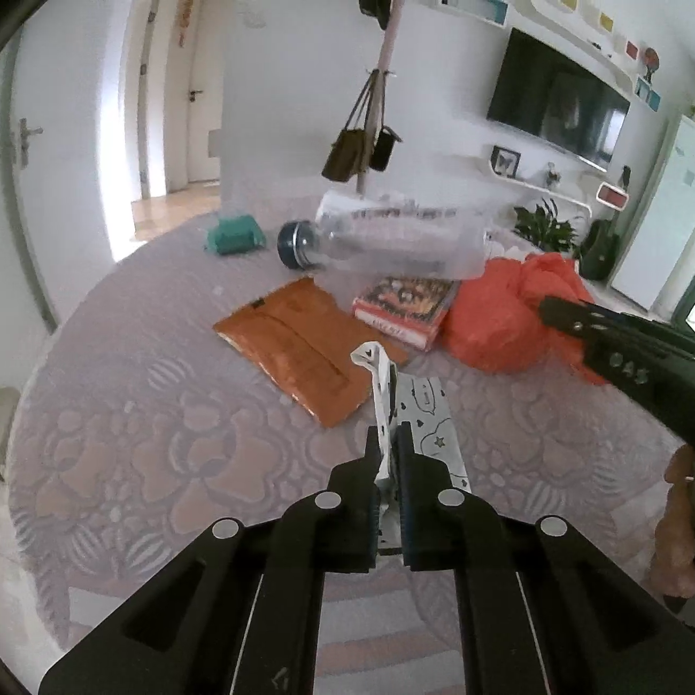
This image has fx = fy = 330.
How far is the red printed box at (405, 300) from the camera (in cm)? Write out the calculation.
True size ≈ 5.4 cm
Endpoints: (373, 286), (444, 318)
Size in the image = √((444 − 373)² + (318 − 286)²) = 78 px
Depth = focal length × true size ÷ size in the image = 330 × 5.4 ÷ 78 = 22.8 cm
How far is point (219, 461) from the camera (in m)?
0.140
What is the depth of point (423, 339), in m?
0.210
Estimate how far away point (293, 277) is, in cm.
25.0
